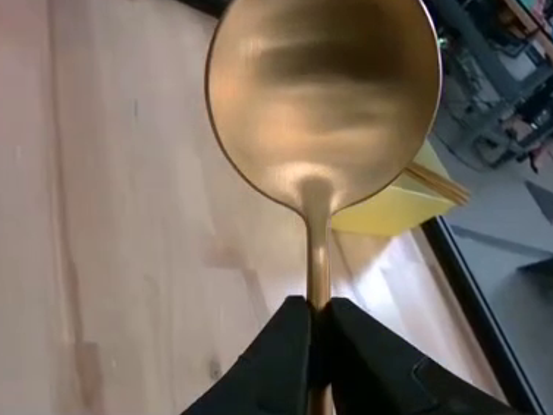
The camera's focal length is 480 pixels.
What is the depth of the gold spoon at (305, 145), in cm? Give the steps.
Real size ≈ 4.7 cm
Edge pixels: (220, 145), (420, 145)
Apparent size = 420 − 220 = 200 px
Distance = focal length × real size / apparent size = 480 × 4.7 / 200 = 11.3 cm
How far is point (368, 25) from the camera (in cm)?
11.0
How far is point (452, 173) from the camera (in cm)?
299.4
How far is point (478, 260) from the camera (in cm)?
251.7
